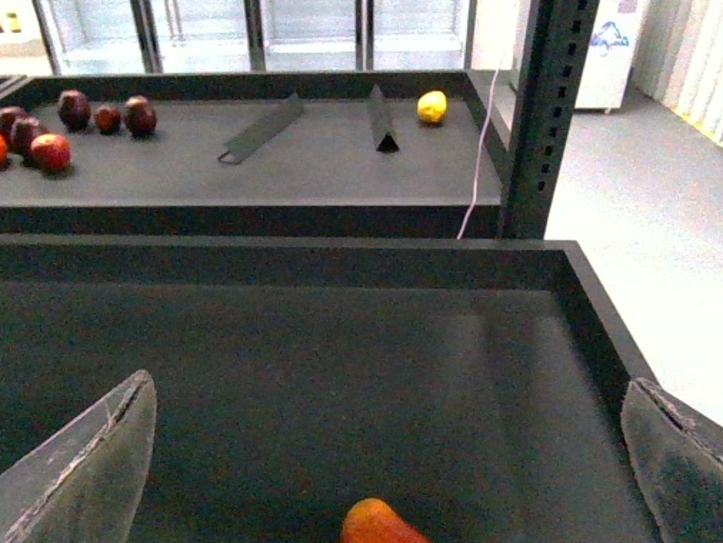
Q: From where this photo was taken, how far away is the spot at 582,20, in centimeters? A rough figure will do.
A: 65
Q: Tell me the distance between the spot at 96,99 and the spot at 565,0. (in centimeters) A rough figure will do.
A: 131
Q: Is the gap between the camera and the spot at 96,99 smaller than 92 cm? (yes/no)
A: no
